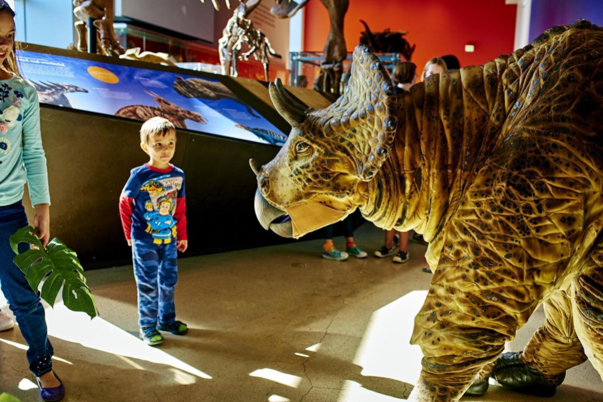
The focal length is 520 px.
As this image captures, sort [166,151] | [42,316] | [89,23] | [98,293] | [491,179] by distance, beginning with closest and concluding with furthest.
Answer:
[491,179]
[42,316]
[166,151]
[98,293]
[89,23]

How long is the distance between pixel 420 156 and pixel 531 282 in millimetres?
497

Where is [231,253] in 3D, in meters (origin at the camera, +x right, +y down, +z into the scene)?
(-0.65, 0.48, 4.83)

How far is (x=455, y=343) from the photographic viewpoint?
1.43m

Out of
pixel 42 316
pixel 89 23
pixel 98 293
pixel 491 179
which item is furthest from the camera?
pixel 89 23

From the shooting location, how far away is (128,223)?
286 cm

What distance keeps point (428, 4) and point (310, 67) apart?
4.22 meters

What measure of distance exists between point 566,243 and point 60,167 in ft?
11.1

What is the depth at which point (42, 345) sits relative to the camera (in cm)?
221

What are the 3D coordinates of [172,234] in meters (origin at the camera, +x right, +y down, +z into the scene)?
(-0.74, 0.19, 2.97)

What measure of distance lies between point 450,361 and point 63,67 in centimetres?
364

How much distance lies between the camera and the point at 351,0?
466 inches

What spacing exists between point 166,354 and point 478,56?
34.2 ft

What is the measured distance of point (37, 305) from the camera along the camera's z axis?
219 centimetres

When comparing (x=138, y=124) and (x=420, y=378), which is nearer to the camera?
(x=420, y=378)

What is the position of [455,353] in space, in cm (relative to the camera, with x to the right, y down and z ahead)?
(43, 43, 145)

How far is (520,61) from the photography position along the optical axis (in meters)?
1.59

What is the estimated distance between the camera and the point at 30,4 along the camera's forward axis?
582 centimetres

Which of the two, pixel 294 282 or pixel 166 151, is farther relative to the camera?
pixel 294 282

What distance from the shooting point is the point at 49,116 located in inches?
141

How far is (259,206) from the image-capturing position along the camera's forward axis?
1835 mm

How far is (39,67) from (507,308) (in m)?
3.66

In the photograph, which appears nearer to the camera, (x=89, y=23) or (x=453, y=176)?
(x=453, y=176)
